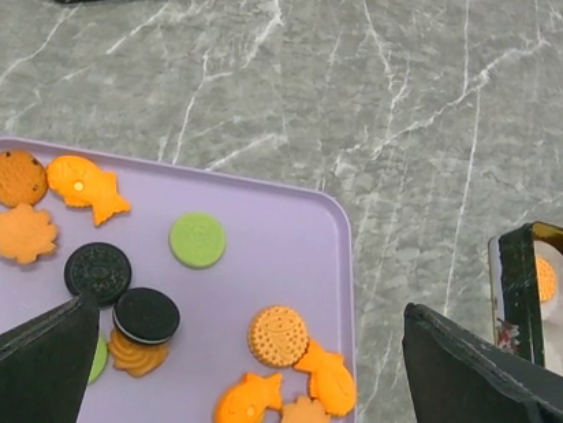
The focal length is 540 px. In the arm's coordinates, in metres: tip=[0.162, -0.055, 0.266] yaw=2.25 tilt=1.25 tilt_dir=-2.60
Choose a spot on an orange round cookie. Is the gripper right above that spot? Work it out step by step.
Orange round cookie: pixel (276, 333)
Spot straight below the gripper: (116, 383)
Error right in the image: about 0.116 m
Error up in the image: about 0.043 m
Image right, in the arm's axes = (cos(yaw), sin(yaw)) = (cos(2.25), sin(2.25)) = (-0.628, 0.778)
Image up, in the arm's axes = (-sin(yaw), cos(yaw)) = (-0.778, -0.628)
Move = error right * image right + error up * image up = 0.116 * (-0.628, 0.778) + 0.043 * (-0.778, -0.628) = (-0.106, 0.063) m
Goal = tip + move = (0.162, -0.055) + (-0.106, 0.063) = (0.056, 0.008) m
Length of the move = sqrt((-0.106)^2 + 0.063^2) = 0.123 m
Lined up (within 0.02 m)? 0.123 >= 0.02, so no
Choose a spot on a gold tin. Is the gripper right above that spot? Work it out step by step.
Gold tin: pixel (513, 266)
Spot straight below the gripper: (116, 383)
Error right in the image: about 0.356 m
Error up in the image: about 0.125 m
Image right, in the arm's axes = (cos(yaw), sin(yaw)) = (cos(2.25), sin(2.25)) = (-0.628, 0.778)
Image up, in the arm's axes = (-sin(yaw), cos(yaw)) = (-0.778, -0.628)
Move = error right * image right + error up * image up = 0.356 * (-0.628, 0.778) + 0.125 * (-0.778, -0.628) = (-0.321, 0.198) m
Goal = tip + move = (0.162, -0.055) + (-0.321, 0.198) = (-0.159, 0.143) m
Length of the move = sqrt((-0.321)^2 + 0.198^2) = 0.377 m
Lined up (within 0.02 m)? 0.377 >= 0.02, so no
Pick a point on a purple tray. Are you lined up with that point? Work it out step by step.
Purple tray: pixel (289, 234)
Spot straight below the gripper: (116, 383)
Error right in the image: about 0.129 m
Error up in the image: about 0.130 m
Image right, in the arm's axes = (cos(yaw), sin(yaw)) = (cos(2.25), sin(2.25)) = (-0.628, 0.778)
Image up, in the arm's axes = (-sin(yaw), cos(yaw)) = (-0.778, -0.628)
Move = error right * image right + error up * image up = 0.129 * (-0.628, 0.778) + 0.130 * (-0.778, -0.628) = (-0.182, 0.019) m
Goal = tip + move = (0.162, -0.055) + (-0.182, 0.019) = (-0.020, -0.036) m
Length of the move = sqrt((-0.182)^2 + 0.019^2) = 0.183 m
Lined up (within 0.02 m)? 0.183 >= 0.02, so no
